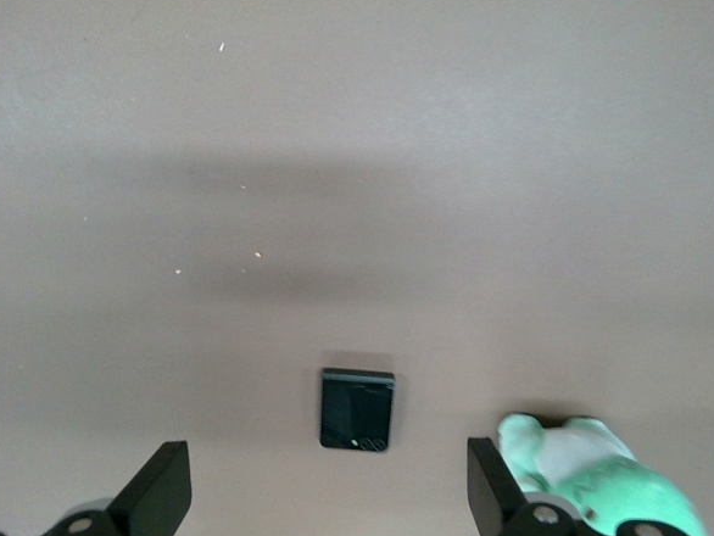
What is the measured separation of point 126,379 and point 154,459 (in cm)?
40.1

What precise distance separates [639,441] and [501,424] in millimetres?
144

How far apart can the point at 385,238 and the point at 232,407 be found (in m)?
0.24

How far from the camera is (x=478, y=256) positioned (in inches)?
17.06

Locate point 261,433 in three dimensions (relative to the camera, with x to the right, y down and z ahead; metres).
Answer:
(-0.101, 0.174, 0.492)

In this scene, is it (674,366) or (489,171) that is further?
(674,366)

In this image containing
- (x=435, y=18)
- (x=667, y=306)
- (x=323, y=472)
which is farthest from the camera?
(x=323, y=472)

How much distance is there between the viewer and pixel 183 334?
18.52 inches

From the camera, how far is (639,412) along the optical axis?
0.46 meters

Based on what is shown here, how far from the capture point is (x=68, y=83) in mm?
418

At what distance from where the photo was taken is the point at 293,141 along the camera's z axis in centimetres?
41.9

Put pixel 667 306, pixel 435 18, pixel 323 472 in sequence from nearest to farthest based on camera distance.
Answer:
pixel 435 18, pixel 667 306, pixel 323 472

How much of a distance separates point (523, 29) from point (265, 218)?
0.27 meters

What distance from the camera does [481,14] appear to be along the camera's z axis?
1.264 ft

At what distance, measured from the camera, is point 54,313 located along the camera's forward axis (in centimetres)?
47.3

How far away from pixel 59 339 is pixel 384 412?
1.117 ft

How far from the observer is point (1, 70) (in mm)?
419

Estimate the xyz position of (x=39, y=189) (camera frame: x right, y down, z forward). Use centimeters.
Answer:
(-29.9, -7.4, 44.3)

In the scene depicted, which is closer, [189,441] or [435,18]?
[435,18]

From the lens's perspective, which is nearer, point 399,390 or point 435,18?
point 435,18

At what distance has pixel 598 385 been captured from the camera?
456mm

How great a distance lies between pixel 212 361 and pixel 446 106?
1.082ft

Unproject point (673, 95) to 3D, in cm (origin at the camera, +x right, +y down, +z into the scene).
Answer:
(26.4, -14.4, 39.0)
